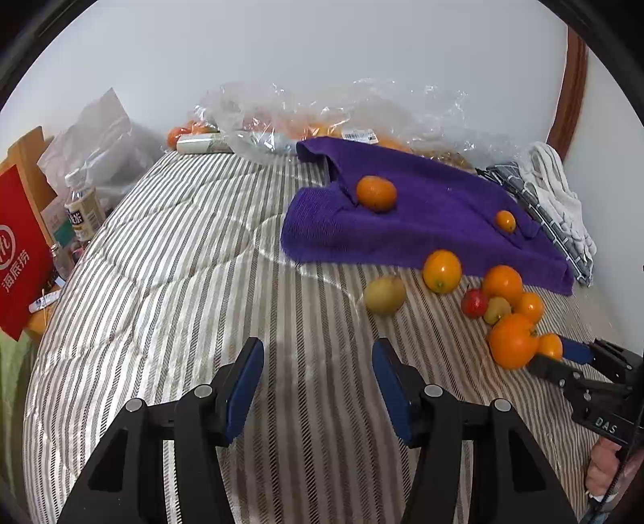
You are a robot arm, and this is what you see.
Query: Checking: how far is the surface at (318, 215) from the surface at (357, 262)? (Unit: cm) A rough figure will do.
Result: roughly 5 centimeters
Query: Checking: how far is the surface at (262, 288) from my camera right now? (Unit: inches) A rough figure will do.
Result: roughly 6 inches
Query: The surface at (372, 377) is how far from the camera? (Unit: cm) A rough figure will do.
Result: roughly 13 centimeters
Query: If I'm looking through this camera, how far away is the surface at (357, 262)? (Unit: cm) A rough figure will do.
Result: roughly 19 centimeters
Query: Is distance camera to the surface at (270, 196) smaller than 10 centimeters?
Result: nope
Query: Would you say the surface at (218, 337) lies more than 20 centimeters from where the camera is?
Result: nope
